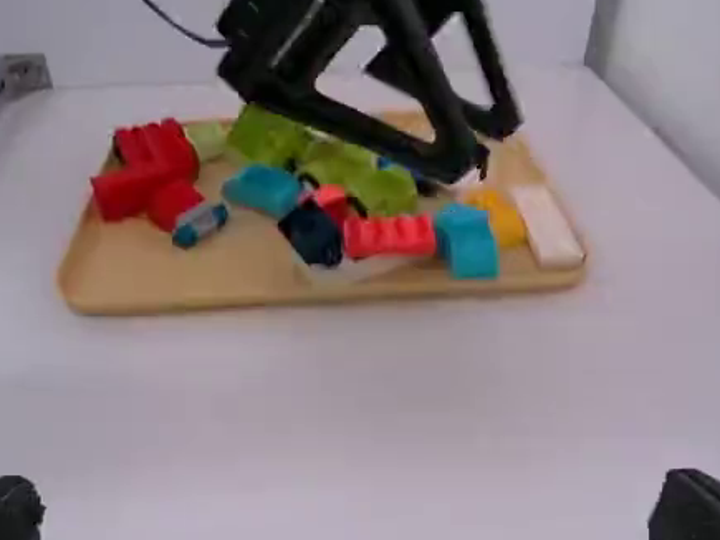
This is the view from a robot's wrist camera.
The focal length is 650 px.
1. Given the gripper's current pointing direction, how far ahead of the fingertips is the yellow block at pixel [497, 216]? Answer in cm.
39.0 cm
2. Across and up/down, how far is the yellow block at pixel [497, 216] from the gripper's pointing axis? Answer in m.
right 0.112 m, down 0.104 m
